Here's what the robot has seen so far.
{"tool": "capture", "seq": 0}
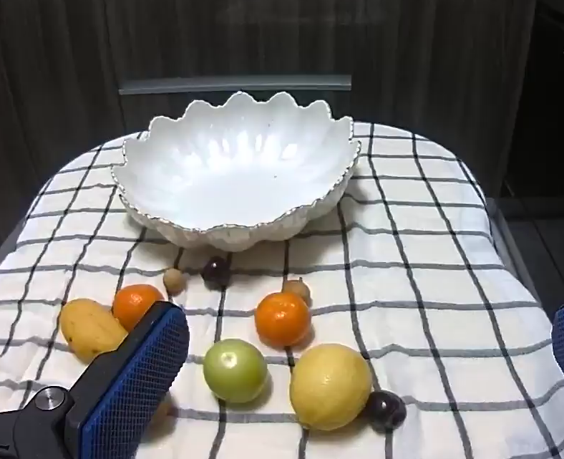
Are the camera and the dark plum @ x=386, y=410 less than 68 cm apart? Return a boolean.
True

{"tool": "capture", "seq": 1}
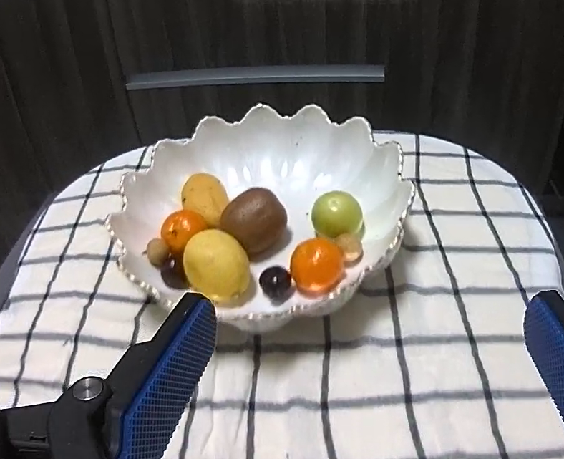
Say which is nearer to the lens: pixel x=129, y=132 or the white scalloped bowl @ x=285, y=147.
white scalloped bowl @ x=285, y=147

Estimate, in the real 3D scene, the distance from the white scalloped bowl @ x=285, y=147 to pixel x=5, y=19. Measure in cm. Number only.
89.2

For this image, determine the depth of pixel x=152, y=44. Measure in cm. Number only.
87.2

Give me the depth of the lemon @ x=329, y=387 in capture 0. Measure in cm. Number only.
27.5

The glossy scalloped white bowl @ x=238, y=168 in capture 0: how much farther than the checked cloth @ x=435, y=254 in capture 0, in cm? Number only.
14.7

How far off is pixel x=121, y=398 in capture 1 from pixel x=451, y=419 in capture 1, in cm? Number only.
27.7

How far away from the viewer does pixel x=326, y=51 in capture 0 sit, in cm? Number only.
92.4

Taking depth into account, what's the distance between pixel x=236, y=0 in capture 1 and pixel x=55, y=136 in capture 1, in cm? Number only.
64.7

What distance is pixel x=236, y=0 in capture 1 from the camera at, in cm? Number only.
78.2

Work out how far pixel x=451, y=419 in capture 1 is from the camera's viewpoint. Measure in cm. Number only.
28.6

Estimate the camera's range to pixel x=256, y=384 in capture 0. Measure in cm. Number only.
30.7

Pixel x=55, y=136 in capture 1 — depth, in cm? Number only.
108.8

